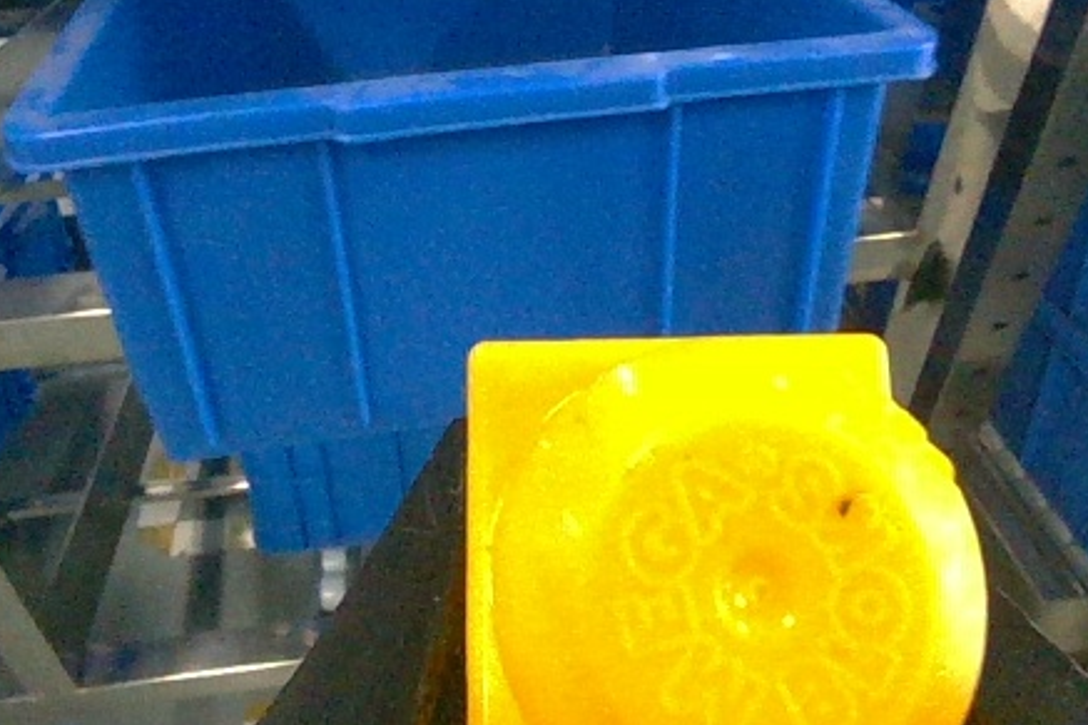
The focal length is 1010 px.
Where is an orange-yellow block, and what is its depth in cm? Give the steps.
Pixel: (720, 574)
Edges: (466, 571), (984, 571)
Size in the image = 984 - 466 = 518 px
Physical size: about 3.4 cm
Distance = focal length * physical size / size in the image = 1010 * 3.4 / 518 = 6.6 cm
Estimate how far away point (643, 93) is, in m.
0.372
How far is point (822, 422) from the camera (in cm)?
6.6
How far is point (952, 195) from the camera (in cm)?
66.7
